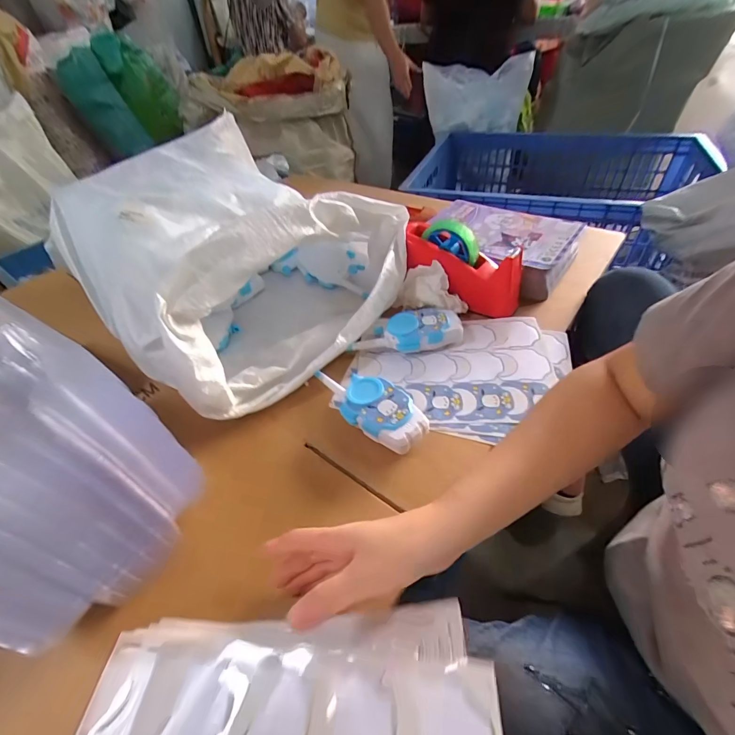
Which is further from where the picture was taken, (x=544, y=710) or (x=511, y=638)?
(x=511, y=638)

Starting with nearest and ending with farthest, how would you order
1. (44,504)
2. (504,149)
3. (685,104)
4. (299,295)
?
(44,504), (299,295), (504,149), (685,104)

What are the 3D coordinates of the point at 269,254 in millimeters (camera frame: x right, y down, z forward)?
(-120, -137, 444)

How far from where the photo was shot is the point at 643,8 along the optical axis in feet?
4.604

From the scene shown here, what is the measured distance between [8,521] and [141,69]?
179.7cm

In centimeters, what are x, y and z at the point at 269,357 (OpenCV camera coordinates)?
(-13.4, -1.3, 50.1)

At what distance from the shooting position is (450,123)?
1373 mm

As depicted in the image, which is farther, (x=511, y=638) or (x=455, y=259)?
(x=455, y=259)

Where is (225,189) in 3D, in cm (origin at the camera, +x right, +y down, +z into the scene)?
(-25.1, -31.5, 64.3)

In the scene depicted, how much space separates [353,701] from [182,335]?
35.9 centimetres

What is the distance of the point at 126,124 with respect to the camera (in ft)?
4.776

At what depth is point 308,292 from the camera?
66.5cm

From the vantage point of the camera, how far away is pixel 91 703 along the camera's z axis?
279mm

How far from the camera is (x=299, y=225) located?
18.23 inches

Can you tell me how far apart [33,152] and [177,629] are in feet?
4.308

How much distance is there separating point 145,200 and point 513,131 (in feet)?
4.498

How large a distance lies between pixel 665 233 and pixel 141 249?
3.211 feet

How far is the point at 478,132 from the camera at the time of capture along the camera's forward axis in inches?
53.02

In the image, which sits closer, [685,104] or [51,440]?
[51,440]

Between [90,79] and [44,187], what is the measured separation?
62.9cm

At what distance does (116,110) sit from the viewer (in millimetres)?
1411

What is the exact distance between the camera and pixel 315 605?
24.0cm

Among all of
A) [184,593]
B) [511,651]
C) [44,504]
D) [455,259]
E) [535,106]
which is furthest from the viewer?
[535,106]
